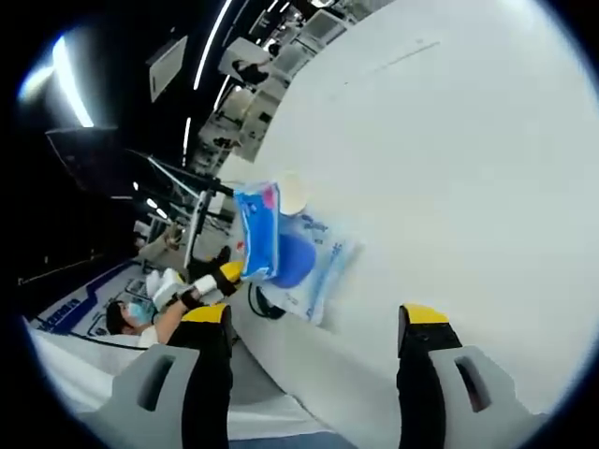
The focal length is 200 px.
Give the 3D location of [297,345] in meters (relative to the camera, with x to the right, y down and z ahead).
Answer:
(-0.018, 0.169, 0.224)

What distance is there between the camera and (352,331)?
0.172m

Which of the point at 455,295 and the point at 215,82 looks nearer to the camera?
the point at 455,295

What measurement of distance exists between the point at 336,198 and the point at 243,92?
190.35 inches

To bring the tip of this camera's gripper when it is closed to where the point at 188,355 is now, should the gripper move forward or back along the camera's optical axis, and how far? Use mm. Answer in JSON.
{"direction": "back", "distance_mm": 74}

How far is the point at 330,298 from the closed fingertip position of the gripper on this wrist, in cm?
9.2

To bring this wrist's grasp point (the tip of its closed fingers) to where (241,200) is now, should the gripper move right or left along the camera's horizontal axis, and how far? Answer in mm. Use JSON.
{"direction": "left", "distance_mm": 112}

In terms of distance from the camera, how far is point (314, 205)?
302 mm

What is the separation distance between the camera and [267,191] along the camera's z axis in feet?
0.890

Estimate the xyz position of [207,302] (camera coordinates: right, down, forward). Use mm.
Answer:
(-161, 131, 259)

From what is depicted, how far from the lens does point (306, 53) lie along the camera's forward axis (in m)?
2.156

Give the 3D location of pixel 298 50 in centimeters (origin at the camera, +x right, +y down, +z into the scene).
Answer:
(-17.7, -240.7, 207.2)

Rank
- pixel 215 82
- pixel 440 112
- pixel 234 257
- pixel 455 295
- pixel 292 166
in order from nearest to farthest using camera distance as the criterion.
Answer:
pixel 455 295 → pixel 440 112 → pixel 292 166 → pixel 234 257 → pixel 215 82

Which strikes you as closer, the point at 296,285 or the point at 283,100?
the point at 296,285

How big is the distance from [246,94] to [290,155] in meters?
4.562

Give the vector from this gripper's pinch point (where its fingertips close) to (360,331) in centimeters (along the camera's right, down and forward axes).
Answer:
(3.7, 5.4, 3.7)

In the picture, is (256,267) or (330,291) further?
(256,267)

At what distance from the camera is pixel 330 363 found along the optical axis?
173 mm

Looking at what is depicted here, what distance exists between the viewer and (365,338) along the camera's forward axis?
0.517 feet

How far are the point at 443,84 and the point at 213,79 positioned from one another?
5.369m

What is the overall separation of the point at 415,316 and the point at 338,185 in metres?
0.213

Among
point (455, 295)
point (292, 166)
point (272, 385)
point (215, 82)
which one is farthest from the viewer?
point (215, 82)

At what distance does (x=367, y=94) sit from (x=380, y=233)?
252 millimetres

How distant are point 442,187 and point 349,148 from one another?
16.3 centimetres

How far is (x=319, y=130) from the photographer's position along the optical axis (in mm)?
382

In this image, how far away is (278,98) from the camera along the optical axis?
315.0 cm

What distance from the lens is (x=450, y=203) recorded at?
13.8 cm
